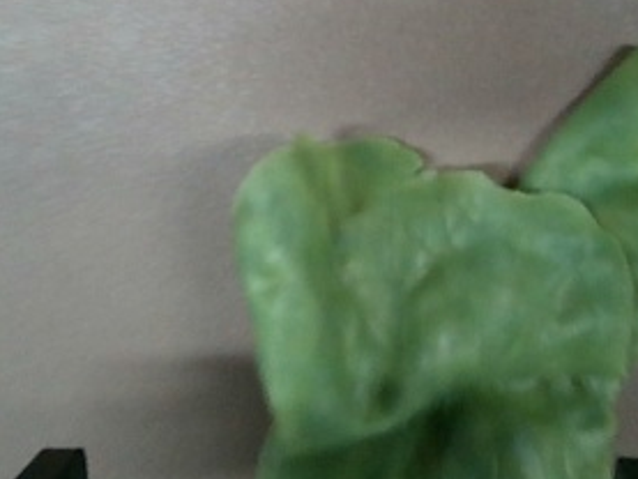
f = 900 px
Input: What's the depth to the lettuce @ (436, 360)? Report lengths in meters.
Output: about 0.164 m
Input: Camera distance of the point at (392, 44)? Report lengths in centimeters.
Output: about 17.9 cm
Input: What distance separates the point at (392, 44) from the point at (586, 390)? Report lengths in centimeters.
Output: about 7.8 cm
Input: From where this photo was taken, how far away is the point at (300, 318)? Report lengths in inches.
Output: about 6.4 in
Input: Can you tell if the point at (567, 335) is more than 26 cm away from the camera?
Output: no
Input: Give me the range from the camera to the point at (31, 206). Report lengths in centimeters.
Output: about 19.3 cm
